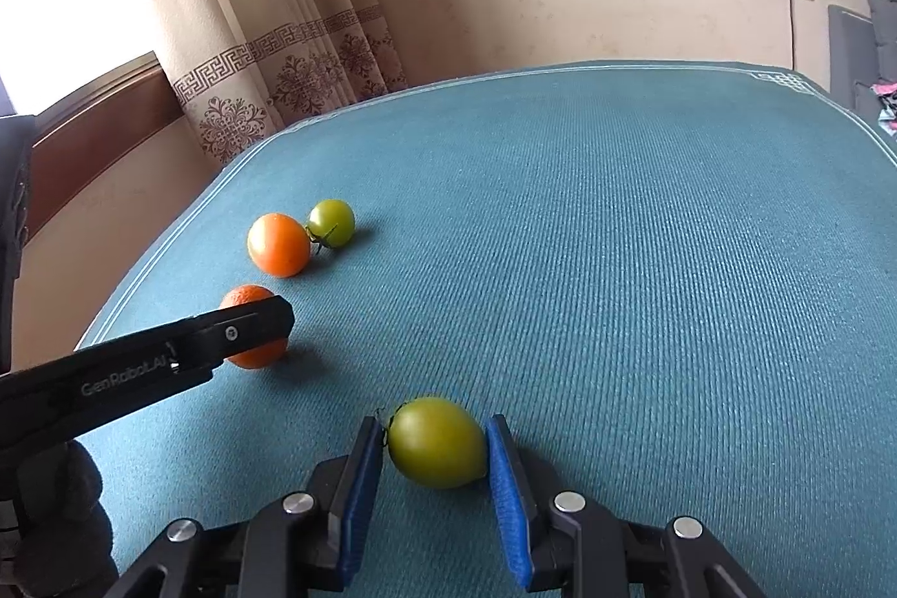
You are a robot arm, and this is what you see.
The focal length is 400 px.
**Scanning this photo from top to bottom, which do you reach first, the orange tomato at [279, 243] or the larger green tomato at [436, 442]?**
the orange tomato

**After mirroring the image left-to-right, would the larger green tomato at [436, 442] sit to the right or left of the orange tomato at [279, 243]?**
left

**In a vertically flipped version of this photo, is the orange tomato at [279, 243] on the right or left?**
left

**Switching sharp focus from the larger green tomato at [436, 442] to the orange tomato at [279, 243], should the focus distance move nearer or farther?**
farther

